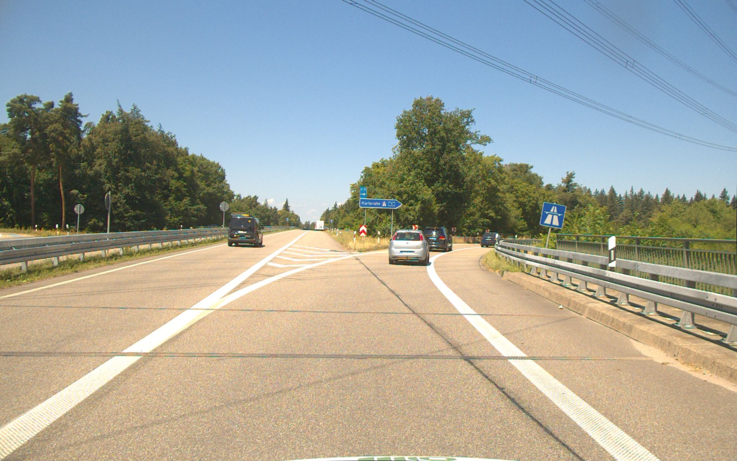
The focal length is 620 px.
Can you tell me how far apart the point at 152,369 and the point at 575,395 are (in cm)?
429

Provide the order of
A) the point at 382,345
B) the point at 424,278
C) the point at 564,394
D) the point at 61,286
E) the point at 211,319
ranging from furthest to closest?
1. the point at 424,278
2. the point at 61,286
3. the point at 211,319
4. the point at 382,345
5. the point at 564,394

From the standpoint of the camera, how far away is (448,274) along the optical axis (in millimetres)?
20895

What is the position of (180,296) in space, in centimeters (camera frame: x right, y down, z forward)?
(-407, 139, 1304)

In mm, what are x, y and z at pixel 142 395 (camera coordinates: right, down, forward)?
(-2096, 1449, 5606)

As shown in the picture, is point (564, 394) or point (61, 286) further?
point (61, 286)

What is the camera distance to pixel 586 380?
649 cm

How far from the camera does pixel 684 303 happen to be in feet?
28.3

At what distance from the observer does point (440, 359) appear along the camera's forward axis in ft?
23.9

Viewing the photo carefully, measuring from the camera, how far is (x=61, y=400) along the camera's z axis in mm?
5310

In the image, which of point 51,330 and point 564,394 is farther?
point 51,330

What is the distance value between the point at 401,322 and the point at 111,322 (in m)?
4.47

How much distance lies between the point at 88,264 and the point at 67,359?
13.4m

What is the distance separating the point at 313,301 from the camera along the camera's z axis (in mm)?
12533

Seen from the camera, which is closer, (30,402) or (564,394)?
(30,402)

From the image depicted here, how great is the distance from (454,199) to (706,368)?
69.1m

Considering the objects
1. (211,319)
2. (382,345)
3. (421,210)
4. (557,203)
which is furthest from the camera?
(421,210)

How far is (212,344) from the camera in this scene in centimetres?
792

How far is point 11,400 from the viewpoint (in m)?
5.32

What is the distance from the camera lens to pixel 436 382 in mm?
6305

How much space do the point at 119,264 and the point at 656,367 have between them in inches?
696

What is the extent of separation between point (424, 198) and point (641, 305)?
56.2 metres

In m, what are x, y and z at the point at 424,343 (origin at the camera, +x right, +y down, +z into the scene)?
(0.66, 1.48, 8.22)
